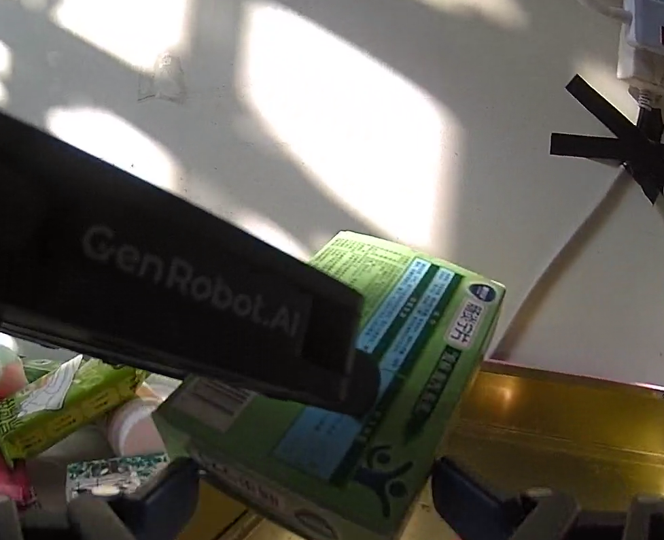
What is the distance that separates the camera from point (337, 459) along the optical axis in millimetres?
120

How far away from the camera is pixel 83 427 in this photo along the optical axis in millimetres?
305

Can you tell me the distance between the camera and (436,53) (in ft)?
1.273

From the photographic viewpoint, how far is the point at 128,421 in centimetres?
29.1

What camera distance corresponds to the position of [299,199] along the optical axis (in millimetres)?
431

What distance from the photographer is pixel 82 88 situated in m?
0.459

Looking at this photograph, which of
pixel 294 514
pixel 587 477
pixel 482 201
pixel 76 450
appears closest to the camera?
pixel 294 514

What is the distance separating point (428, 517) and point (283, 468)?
0.665ft

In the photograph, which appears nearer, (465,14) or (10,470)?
(10,470)

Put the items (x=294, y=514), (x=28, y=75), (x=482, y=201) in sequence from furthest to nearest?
(x=28, y=75)
(x=482, y=201)
(x=294, y=514)

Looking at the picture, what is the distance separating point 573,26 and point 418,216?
0.720 feet

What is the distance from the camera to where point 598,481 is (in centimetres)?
32.1

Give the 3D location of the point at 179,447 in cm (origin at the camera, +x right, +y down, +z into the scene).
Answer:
(-4.3, 4.8, 13.0)

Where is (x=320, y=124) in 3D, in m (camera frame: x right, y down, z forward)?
(-0.009, -0.124, 0.418)

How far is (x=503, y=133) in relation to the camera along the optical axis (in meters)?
0.387

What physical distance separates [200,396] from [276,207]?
0.319m

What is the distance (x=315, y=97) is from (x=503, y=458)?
1.087 feet

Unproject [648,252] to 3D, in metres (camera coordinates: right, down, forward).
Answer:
(0.269, -0.025, 0.371)

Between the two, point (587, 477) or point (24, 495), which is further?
point (587, 477)

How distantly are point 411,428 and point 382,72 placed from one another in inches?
13.52

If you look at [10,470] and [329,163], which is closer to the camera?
[10,470]

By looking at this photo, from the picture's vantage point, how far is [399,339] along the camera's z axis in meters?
0.152

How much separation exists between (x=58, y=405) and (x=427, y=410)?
25.0cm
